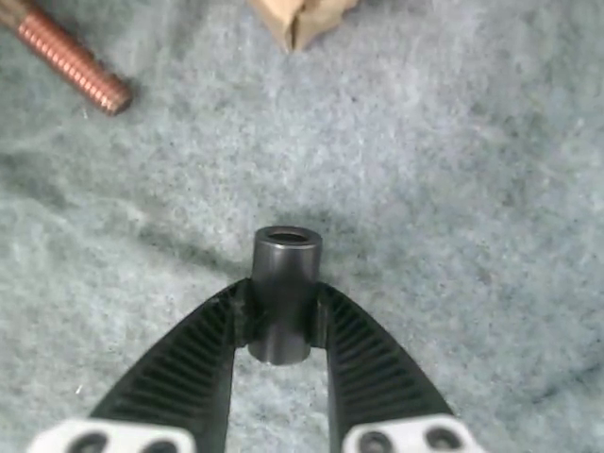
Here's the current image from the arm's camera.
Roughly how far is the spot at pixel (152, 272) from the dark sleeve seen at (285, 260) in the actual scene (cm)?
The distance is about 4.3cm.
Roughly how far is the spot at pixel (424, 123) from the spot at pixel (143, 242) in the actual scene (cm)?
The distance is about 8.7cm.
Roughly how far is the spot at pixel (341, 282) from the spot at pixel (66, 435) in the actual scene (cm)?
The distance is about 7.9cm.
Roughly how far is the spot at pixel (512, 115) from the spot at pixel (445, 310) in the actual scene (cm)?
The distance is about 6.1cm.
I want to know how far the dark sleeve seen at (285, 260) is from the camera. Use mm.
Maybe 109mm.
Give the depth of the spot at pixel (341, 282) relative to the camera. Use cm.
Looks like 13.0cm.
